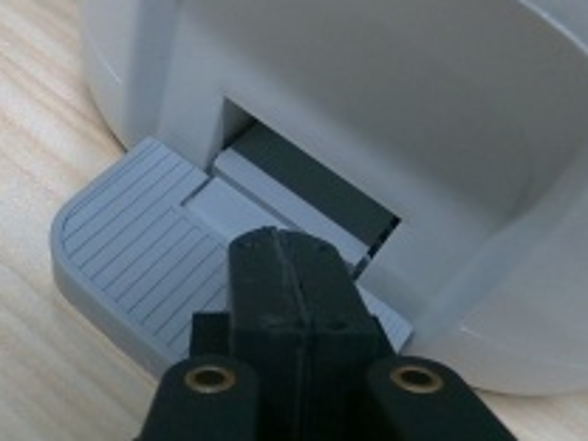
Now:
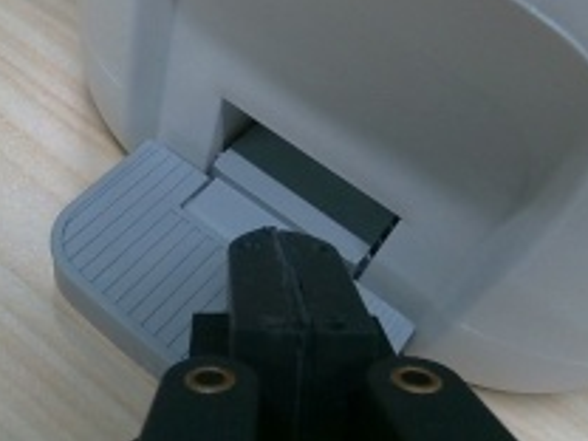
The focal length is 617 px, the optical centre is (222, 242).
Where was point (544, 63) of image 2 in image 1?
[553, 68]
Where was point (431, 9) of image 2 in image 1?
[441, 13]
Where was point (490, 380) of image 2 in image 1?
[485, 381]
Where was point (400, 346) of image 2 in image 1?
[398, 346]
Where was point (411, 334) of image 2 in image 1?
[409, 335]
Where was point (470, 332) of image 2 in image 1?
[469, 334]
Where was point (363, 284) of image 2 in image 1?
[361, 284]
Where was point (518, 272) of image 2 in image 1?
[519, 275]
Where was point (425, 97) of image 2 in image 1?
[431, 100]
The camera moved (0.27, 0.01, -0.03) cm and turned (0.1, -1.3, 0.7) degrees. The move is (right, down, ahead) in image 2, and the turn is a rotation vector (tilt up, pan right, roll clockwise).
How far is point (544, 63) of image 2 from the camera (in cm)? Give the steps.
In image 1: (553, 68)
Lens distortion: small
Corrected for the turn = (553, 68) rotated by (-0.1, 1.3, -0.7) degrees = (569, 63)
Disparity in x = 569 - 544 = 25 px
Pixels from centre = 569 - 222 = 347 px
Depth = (focal length * move right - pixels from centre * move ahead) / disparity = (617 * 0.27 - 347 * (-0.03)) / 25 = (166.59 - (-10.41)) / 25 = 177 / 25 = 7.1 cm
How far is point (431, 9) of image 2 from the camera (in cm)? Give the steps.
In image 1: (441, 13)
Lens distortion: small
Corrected for the turn = (441, 13) rotated by (-0.1, 1.3, -0.7) degrees = (454, 10)
Disparity in x = 454 - 431 = 23 px
Pixels from centre = 454 - 222 = 232 px
Depth = (focal length * move right - pixels from centre * move ahead) / disparity = (617 * 0.27 - 232 * (-0.03)) / 23 = (166.59 - (-6.96)) / 23 = 173.55 / 23 = 7.5 cm
